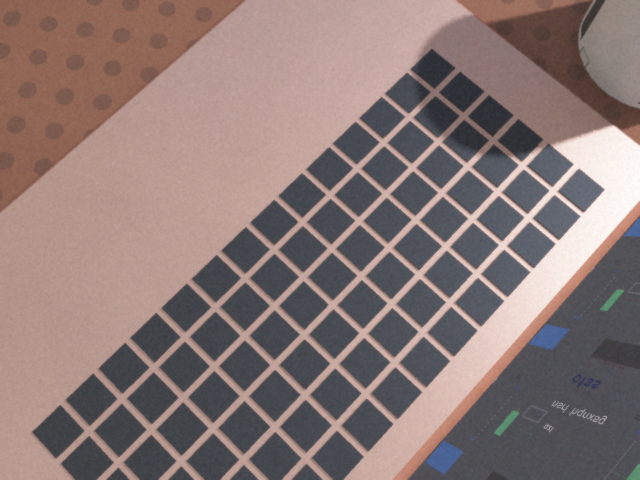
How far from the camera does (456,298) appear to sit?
1.135 ft

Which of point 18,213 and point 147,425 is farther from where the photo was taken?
point 18,213

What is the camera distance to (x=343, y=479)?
1.053ft

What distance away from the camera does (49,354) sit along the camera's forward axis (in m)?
0.337

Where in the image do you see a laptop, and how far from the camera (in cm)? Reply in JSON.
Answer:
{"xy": [330, 265], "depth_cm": 34.9}

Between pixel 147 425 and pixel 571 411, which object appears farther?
pixel 147 425

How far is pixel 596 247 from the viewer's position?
354mm

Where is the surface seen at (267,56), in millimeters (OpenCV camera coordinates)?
(-27, -93, 383)

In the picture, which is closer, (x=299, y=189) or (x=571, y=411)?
(x=571, y=411)

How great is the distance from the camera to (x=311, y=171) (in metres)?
0.363

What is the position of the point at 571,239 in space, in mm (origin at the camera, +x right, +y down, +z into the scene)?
(119, 0, 355)

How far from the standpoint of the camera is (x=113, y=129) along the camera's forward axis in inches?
14.57

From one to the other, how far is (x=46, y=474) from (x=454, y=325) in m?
0.189

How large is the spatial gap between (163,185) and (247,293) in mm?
68

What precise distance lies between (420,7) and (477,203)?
11.1 cm

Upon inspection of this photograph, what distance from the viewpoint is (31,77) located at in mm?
392

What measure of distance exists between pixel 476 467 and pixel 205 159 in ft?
0.616

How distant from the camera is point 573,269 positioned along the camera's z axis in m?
0.351
